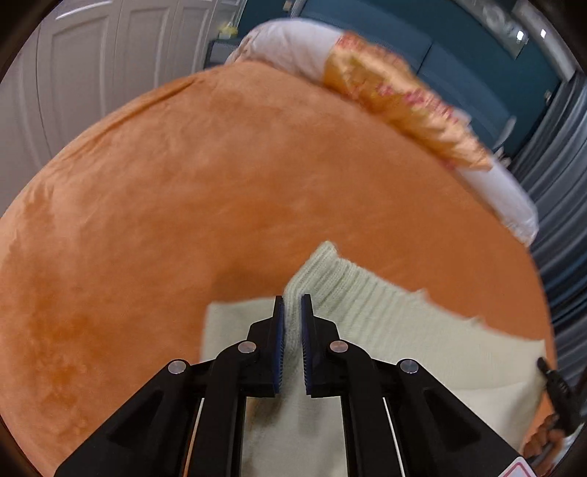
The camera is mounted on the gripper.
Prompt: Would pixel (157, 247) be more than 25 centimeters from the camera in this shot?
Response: No

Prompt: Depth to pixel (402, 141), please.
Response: 60.9 centimeters

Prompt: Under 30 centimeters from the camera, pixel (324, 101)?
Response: No

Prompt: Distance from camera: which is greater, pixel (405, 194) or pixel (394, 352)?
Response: Pixel (405, 194)

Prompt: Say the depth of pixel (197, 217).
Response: 20.3 centimeters

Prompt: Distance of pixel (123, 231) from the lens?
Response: 16.4 centimeters

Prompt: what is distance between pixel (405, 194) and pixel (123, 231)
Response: 44.3 centimeters

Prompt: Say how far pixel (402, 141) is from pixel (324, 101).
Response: 27.6 centimeters

